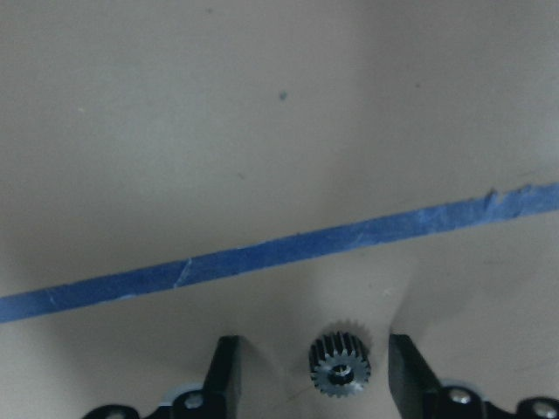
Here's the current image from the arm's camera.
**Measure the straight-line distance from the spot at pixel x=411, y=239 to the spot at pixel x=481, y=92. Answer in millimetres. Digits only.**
52

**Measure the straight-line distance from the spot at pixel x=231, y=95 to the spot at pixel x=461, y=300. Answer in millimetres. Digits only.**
109

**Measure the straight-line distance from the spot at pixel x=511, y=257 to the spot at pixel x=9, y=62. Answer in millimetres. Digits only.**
174

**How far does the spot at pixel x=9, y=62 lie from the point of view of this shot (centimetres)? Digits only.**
11.8

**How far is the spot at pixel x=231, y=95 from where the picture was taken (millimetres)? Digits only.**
123

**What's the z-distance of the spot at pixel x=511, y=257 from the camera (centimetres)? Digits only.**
14.4

